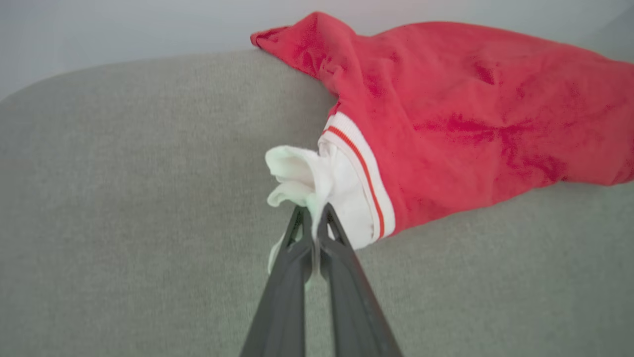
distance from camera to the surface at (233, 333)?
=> About 187 millimetres
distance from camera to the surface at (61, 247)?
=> About 206 millimetres
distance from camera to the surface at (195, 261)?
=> About 203 millimetres
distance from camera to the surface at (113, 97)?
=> About 255 millimetres
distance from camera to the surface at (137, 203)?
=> About 218 millimetres
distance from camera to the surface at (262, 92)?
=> About 265 millimetres
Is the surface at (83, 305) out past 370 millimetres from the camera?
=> No
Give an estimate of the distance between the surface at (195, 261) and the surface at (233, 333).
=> About 65 millimetres
